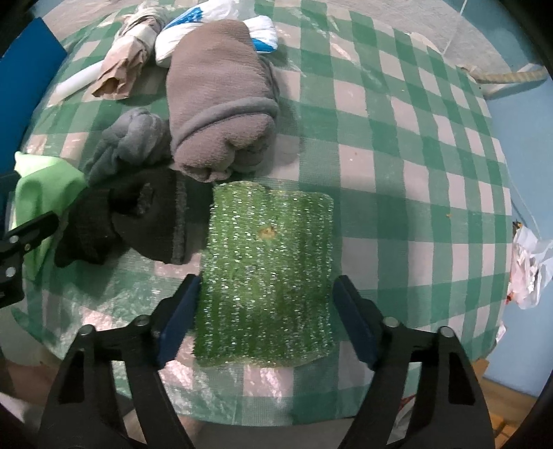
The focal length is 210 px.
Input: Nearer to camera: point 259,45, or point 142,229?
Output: Point 142,229 is closest.
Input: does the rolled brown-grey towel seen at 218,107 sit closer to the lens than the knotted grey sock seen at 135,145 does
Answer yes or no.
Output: yes
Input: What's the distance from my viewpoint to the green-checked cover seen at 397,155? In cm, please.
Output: Roughly 14.4 centimeters from the viewpoint.
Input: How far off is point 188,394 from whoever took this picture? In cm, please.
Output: Its depth is about 9.4 centimeters.
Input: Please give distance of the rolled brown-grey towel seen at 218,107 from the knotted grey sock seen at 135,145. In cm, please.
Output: I'd say 5.9 centimeters.
